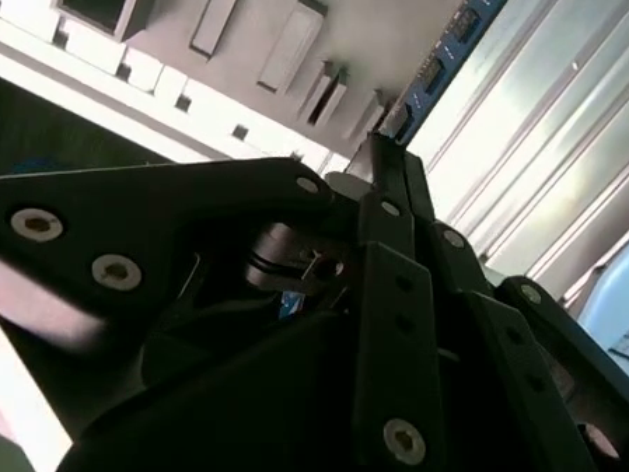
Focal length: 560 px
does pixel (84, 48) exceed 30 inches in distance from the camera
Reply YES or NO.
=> NO
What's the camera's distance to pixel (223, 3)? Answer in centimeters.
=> 30.4 centimeters
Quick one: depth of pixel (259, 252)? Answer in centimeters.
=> 11.2 centimeters
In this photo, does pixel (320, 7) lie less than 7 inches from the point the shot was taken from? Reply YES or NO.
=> NO
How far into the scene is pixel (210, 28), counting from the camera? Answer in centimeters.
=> 31.3 centimeters
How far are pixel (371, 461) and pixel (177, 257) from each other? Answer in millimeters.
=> 42 millimeters
